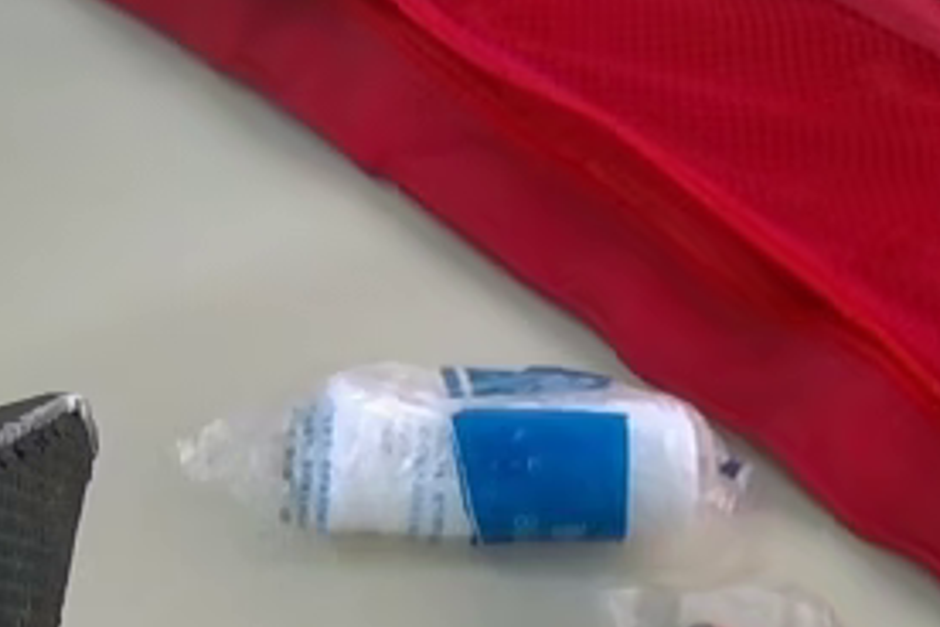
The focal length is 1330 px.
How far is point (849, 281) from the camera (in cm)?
33.9
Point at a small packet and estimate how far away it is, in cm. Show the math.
Pixel: (410, 451)
Opposite edges: (182, 448), (737, 461)
Span in pixels = √((737 − 182)² + (461 − 448)²) = 555 px
Actual span ≈ 13.0 cm
Distance = focal length × actual span ÷ span in pixels = 1330 × 13.0 ÷ 555 = 31.2 cm
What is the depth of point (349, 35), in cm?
39.8
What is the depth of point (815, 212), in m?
0.354
